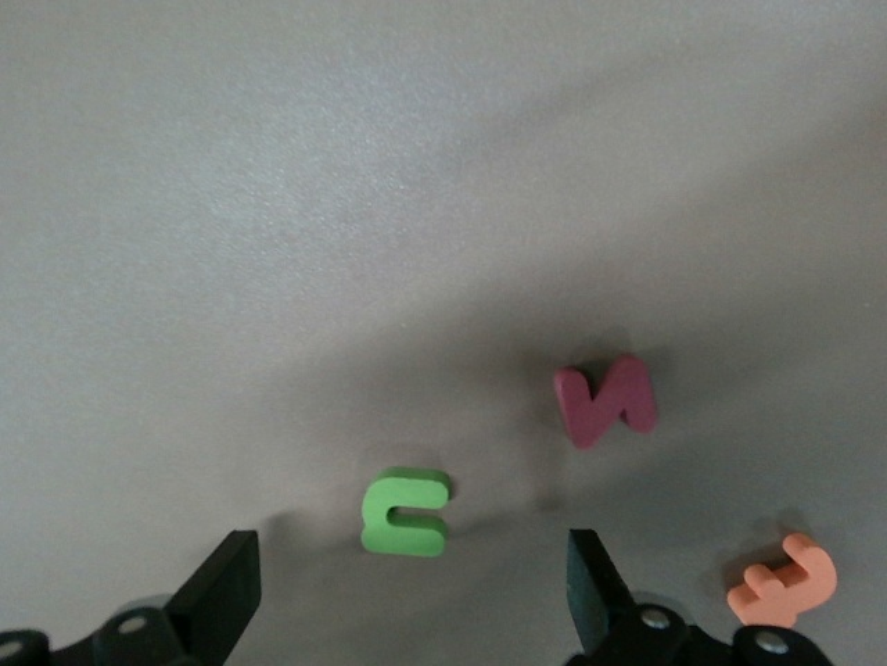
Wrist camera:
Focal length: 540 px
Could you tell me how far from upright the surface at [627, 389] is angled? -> about 87 deg
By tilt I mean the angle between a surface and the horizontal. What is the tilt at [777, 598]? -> about 3 deg
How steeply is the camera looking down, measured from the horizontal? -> about 83 deg
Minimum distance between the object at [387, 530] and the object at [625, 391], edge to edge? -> about 36mm
